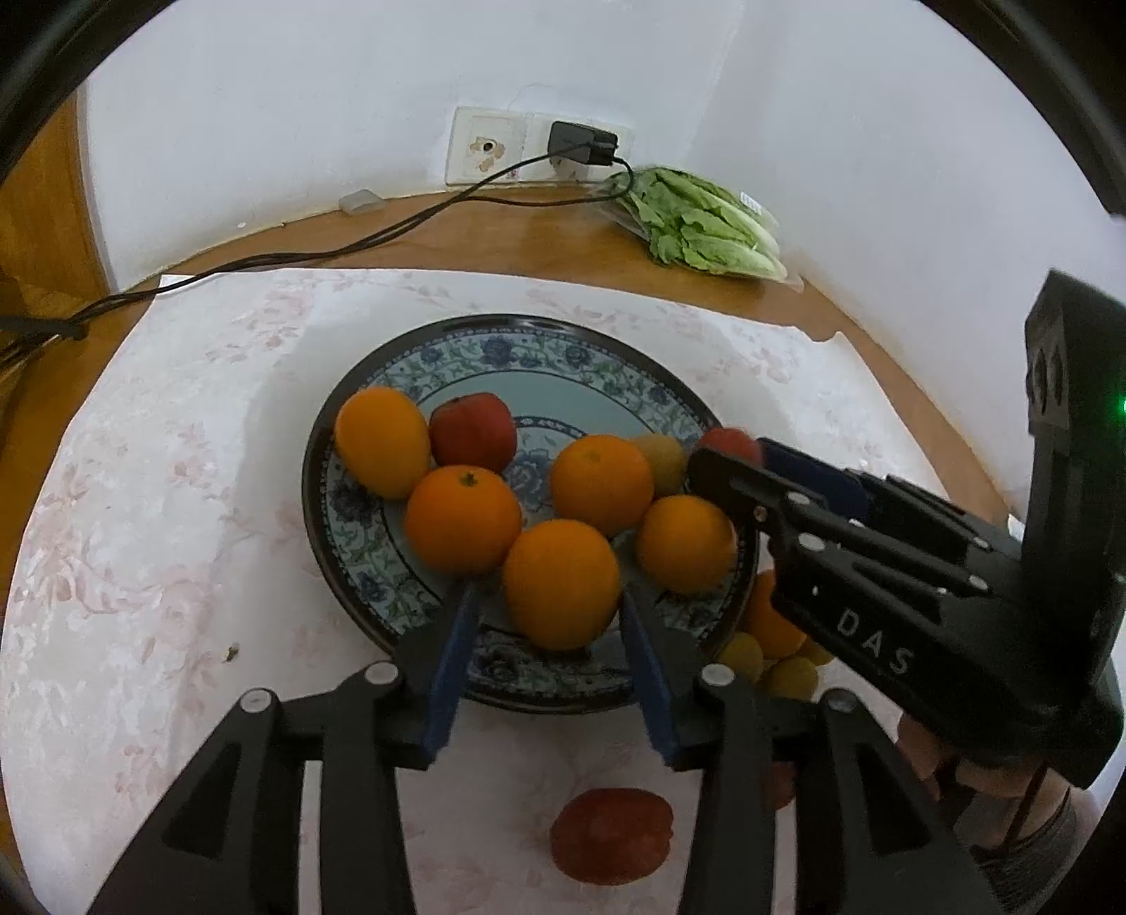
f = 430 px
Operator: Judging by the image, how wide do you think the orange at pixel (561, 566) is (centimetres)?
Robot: 3.1
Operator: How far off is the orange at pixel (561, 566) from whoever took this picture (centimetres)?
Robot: 10.8
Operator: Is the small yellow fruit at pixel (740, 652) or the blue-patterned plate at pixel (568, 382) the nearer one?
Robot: small yellow fruit
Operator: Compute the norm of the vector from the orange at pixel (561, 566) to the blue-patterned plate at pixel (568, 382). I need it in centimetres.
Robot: 11.7
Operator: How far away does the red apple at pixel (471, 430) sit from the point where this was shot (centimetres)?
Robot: 14.0
